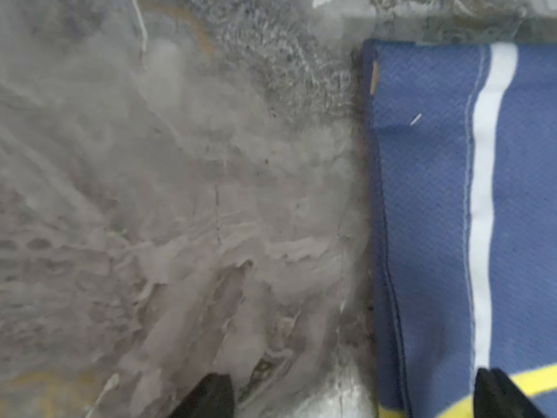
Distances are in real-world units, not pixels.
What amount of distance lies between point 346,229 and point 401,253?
1.7 cm

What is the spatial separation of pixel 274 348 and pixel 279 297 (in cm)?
1.4

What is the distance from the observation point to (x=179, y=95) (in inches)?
3.80

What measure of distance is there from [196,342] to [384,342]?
0.169ft

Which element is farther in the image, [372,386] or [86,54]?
[372,386]

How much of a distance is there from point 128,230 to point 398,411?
0.088 m

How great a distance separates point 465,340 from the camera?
0.105 m

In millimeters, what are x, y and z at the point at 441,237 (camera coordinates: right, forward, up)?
(47, 99, -8)

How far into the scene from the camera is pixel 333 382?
0.368 feet

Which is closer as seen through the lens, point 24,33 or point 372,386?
point 24,33

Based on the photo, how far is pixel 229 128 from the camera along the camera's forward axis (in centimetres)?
9.9

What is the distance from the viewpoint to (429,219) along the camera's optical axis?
0.320 feet

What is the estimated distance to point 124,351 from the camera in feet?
0.339

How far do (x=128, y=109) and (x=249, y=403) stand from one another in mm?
79

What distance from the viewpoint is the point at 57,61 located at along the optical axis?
0.093m

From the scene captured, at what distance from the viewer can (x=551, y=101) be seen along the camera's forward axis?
0.095 m

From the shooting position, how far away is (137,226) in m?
0.100

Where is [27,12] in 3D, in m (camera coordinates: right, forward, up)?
(-0.054, 0.091, 0.041)

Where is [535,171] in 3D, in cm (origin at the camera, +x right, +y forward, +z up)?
(7.9, 9.8, 1.0)

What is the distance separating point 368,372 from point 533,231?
66mm
